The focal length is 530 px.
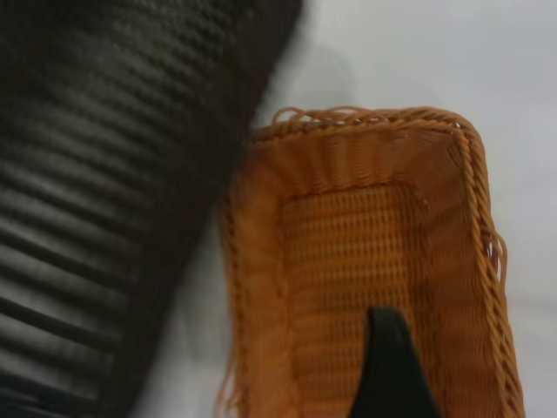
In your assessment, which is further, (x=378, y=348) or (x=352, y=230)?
(x=352, y=230)

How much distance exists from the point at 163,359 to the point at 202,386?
0.141 ft

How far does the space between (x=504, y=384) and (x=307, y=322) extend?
0.167 meters

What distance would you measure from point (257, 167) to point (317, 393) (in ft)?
0.650

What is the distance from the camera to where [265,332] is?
0.405 meters

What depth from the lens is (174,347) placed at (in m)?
0.482

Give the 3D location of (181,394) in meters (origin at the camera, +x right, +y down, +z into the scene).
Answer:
(-0.091, 0.159, 0.475)

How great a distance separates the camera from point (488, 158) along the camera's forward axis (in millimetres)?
485

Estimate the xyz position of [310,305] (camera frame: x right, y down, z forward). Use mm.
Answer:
(23, 79, 466)

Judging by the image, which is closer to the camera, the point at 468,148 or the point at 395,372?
the point at 395,372

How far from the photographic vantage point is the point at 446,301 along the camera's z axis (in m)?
0.430

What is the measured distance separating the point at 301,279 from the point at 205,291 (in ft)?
0.292

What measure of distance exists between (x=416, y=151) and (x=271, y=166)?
0.116 m

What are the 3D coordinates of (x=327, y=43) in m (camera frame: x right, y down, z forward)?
(0.042, -0.165, 0.513)

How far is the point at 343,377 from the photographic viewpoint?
0.454 metres

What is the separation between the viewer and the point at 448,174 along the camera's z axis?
0.414 m

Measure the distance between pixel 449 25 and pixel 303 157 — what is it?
211mm

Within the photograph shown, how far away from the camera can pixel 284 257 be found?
475 millimetres

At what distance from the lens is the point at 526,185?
479mm

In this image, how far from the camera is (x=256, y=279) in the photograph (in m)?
0.406

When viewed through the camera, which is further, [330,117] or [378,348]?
[330,117]
